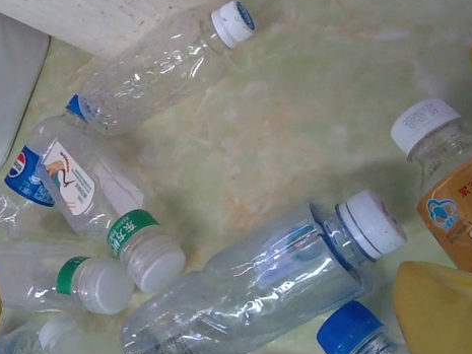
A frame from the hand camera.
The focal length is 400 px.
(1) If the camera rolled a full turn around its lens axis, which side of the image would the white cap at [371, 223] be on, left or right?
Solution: right
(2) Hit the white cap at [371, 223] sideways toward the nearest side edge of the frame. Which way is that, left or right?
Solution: right
